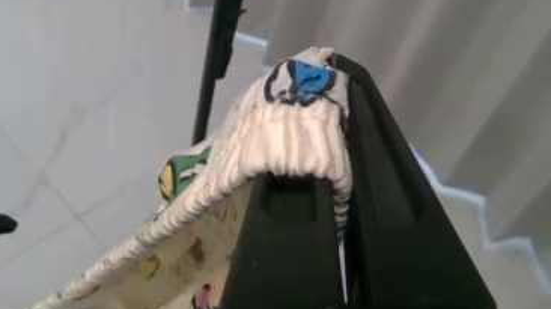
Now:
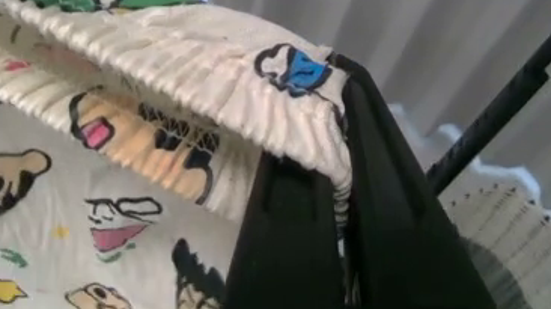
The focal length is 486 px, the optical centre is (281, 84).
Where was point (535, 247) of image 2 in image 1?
out of view
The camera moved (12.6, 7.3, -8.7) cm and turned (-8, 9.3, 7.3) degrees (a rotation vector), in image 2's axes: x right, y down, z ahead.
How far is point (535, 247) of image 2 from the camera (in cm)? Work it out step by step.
Match in image 1: out of view, so can't triangulate
Depth by eye ≈ 83.2 cm
